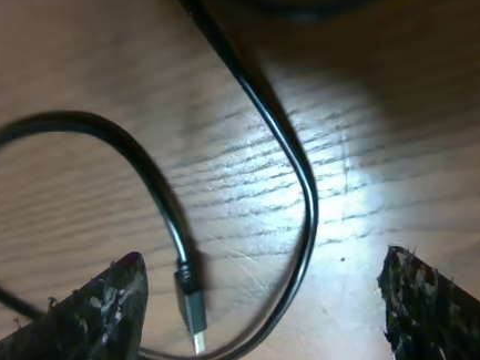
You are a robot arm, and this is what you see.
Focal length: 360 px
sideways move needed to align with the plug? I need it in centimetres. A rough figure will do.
Left: 3 centimetres
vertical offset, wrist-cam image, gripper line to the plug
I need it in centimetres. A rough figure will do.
Down: 4 centimetres
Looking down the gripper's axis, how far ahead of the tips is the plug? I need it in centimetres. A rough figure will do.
4 centimetres
